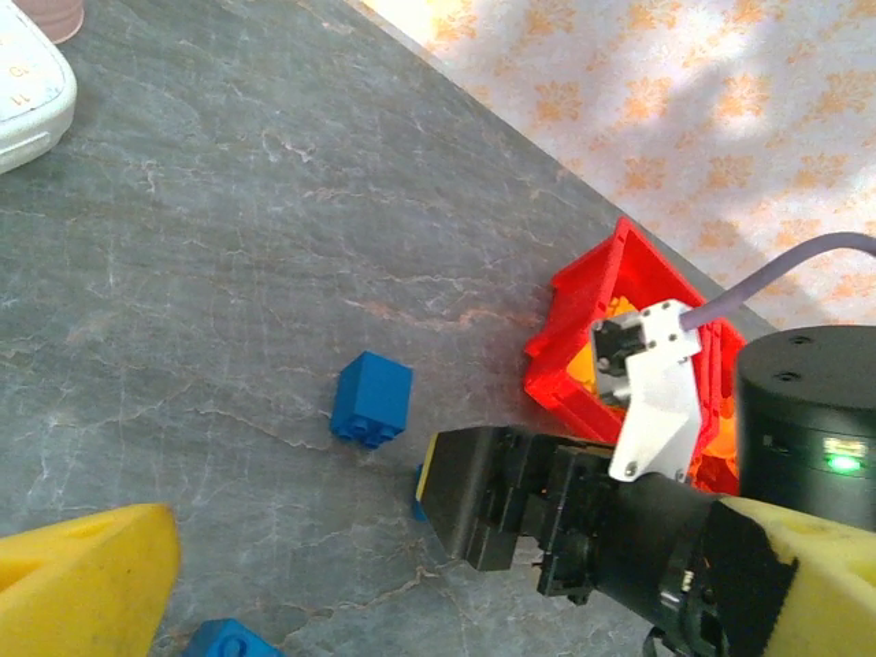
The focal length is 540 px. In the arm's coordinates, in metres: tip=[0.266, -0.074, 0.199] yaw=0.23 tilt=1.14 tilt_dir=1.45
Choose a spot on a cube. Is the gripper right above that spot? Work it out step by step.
Cube: at (371, 400)
Spot straight below the gripper: (175, 609)
Offset right in the picture: about 0.068 m
Offset up in the picture: about 0.101 m
Picture right, in the arm's axes = (cos(yaw), sin(yaw)) = (cos(0.23), sin(0.23)) = (0.974, 0.228)
Picture up, in the arm's axes = (-sin(yaw), cos(yaw)) = (-0.228, 0.974)
Move = offset right * picture right + offset up * picture up = 0.068 * (0.974, 0.228) + 0.101 * (-0.228, 0.974) = (0.043, 0.114) m
Goal = tip + move = (0.266, -0.074) + (0.043, 0.114) = (0.309, 0.040) m
Distance to move = sqrt(0.043^2 + 0.114^2) = 0.122 m
Lined up (within 0.02 m)? 0.122 >= 0.02, so no
